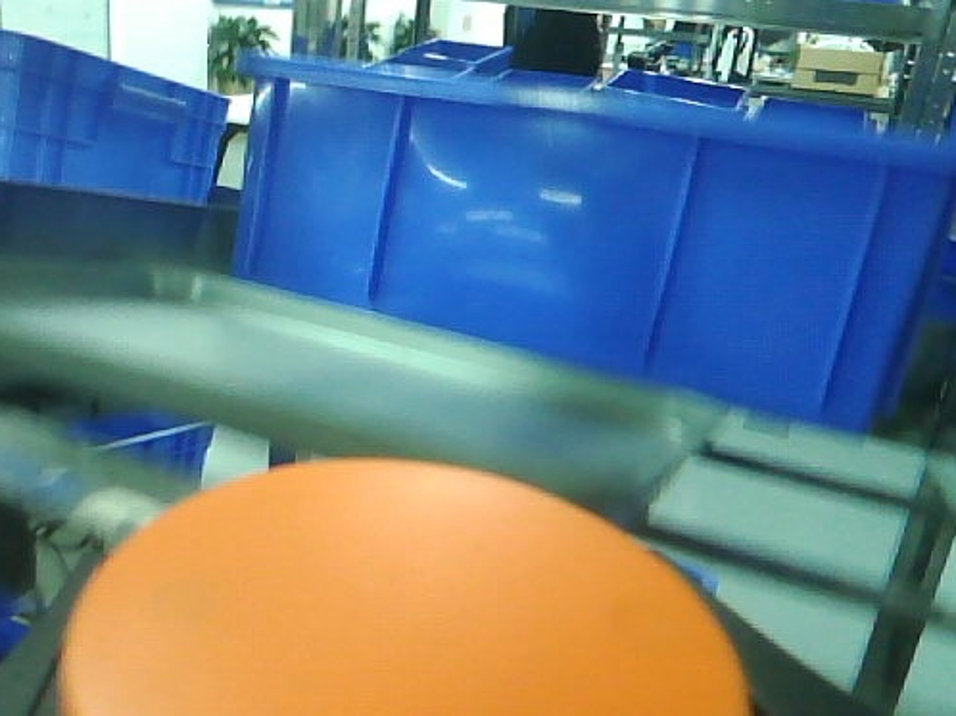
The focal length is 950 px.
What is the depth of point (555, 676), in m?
0.070
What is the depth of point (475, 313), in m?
0.636
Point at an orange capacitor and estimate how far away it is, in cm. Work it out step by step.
Location: (404, 657)
Endpoints: (60, 658), (740, 658)
Size in the image = 740 - 60 = 680 px
True size ≈ 5.4 cm
Depth = focal length · true size / size in the image = 950 · 5.4 / 680 = 7.5 cm
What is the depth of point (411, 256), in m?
0.649
